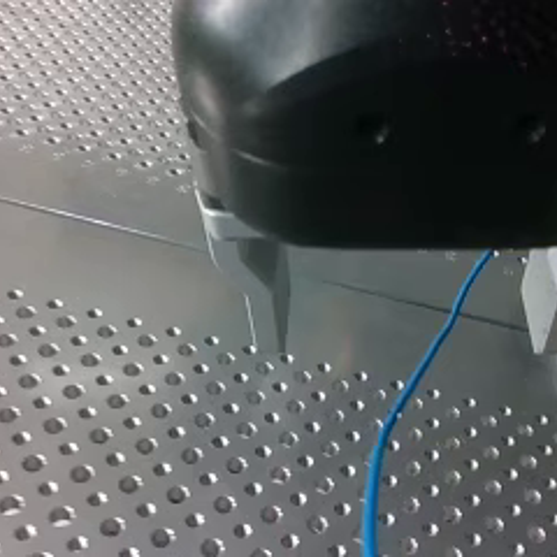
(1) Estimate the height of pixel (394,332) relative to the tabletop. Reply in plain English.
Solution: Its height is 0.0 centimeters.
